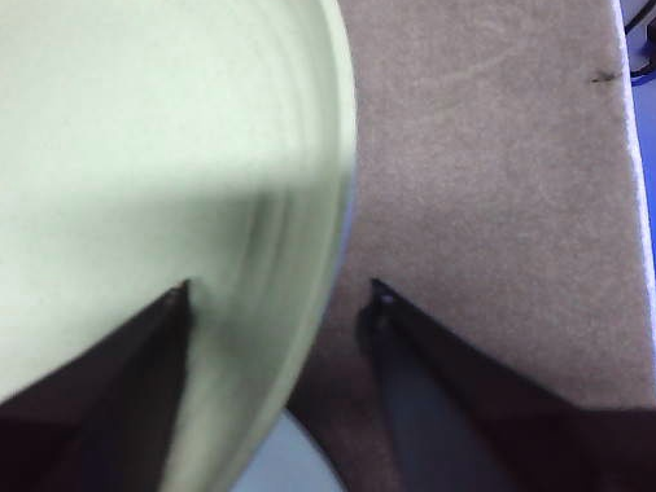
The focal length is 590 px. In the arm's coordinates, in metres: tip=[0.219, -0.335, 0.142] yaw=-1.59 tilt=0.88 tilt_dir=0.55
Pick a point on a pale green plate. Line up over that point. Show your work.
Pale green plate: pixel (105, 117)
Where the gripper would land: (277, 300)
Offset right in the picture ≈ -0.043 m
Offset up in the picture ≈ 0.050 m
Picture right, in the arm's axes = (cos(yaw), sin(yaw)) = (cos(-1.59), sin(-1.59)) = (-0.019, -1.000)
Picture up, in the arm's axes = (-sin(yaw), cos(yaw)) = (1.000, -0.019)
Move = offset right × picture right + offset up × picture up = -0.043 × (-0.019, -1.000) + 0.050 × (1.000, -0.019) = (0.051, 0.042) m
New position = tip + move = (0.219, -0.335) + (0.051, 0.042) = (0.270, -0.293) m
Distance to move = √(0.051² + 0.042²) = 0.066 m
Already lined up (within 0.02 m)? 0.066 ≥ 0.02, so no
